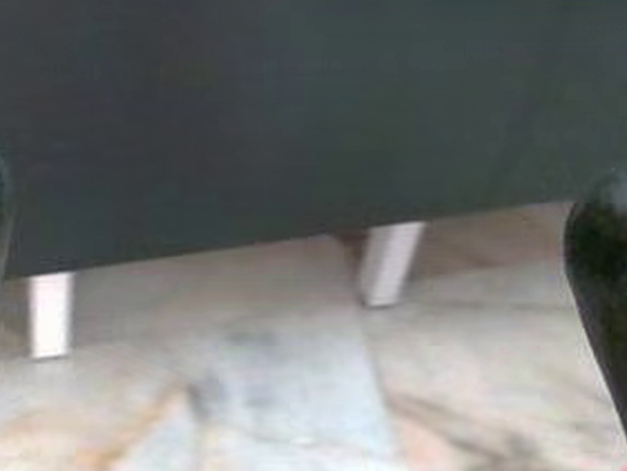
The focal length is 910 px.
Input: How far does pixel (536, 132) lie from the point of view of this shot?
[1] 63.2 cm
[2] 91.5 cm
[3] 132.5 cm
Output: 2
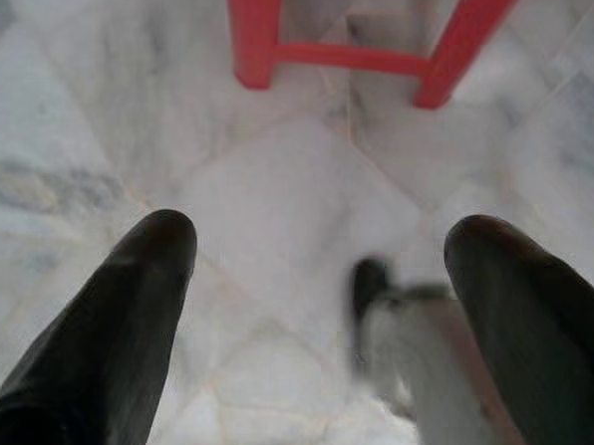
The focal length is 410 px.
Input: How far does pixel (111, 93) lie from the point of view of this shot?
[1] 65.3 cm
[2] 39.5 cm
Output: 1
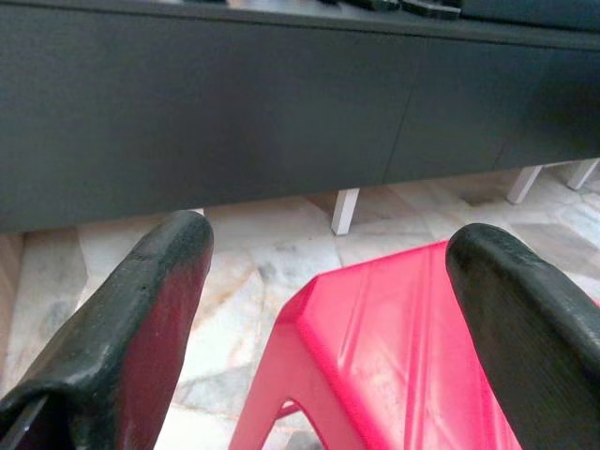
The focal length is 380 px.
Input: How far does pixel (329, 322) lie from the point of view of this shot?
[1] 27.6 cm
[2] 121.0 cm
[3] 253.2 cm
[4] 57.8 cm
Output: 1
